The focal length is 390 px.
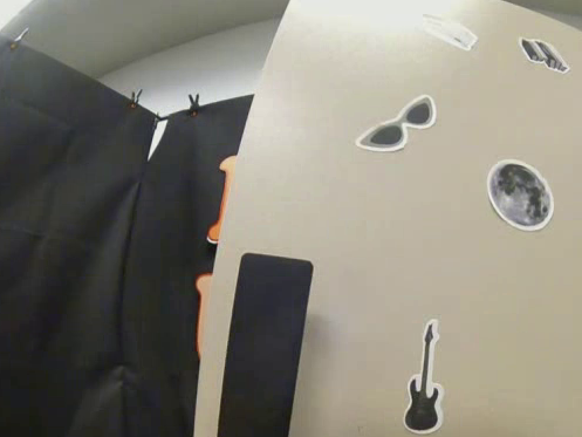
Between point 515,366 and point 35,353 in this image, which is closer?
point 515,366

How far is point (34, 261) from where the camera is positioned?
2.632ft

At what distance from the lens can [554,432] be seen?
0.135 metres

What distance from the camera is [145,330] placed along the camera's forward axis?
72.4cm

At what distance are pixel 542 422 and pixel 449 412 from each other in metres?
0.058

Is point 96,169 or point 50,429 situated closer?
point 50,429

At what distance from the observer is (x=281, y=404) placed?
0.437 ft

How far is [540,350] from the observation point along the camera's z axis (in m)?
0.158

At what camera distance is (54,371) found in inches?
27.79

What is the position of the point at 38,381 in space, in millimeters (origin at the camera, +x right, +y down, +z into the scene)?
(-642, 409, 696)

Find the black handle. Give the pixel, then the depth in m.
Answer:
(261, 391), 0.135 m

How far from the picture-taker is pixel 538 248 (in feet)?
0.587

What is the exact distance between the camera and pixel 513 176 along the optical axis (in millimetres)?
196

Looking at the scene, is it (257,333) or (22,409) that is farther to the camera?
(22,409)

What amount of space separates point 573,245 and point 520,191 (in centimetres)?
4.8

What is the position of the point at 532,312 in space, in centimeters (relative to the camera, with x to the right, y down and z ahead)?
(13.0, 5.1, 16.7)

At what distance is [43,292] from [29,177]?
0.387m
